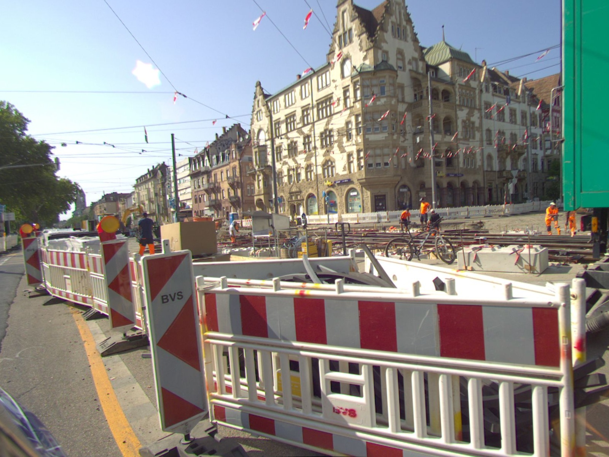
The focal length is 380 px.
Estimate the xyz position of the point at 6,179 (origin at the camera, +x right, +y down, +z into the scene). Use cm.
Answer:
(-3515, -566, 4680)

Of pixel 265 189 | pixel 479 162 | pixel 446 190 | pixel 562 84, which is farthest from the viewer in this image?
pixel 265 189

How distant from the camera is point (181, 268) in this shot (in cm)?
1093

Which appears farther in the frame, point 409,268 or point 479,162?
point 479,162

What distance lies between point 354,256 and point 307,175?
40646 millimetres

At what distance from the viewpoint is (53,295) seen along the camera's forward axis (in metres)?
8.62

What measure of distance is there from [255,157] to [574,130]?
58902 mm

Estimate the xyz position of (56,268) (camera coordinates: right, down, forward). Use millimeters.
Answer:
(-4652, 722, 7397)

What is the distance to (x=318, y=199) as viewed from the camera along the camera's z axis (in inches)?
1914

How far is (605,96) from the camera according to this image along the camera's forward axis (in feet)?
9.32

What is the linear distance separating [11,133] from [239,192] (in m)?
32.3

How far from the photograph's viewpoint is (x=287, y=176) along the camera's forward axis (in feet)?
180

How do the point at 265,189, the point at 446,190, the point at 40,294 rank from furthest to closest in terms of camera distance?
the point at 265,189 > the point at 446,190 > the point at 40,294

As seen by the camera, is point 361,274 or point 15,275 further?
point 15,275

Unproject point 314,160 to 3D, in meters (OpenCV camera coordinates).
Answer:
(1.34, -8.51, 48.87)

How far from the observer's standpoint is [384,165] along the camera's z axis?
3940 centimetres

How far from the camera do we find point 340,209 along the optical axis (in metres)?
45.0

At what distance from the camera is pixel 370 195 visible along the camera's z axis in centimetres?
4060

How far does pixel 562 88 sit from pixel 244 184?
6692 cm

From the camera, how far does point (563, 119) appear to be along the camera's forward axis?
10.2 feet

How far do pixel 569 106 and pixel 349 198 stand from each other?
41187 millimetres

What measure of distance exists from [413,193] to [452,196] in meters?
7.69

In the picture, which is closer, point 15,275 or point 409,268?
point 409,268
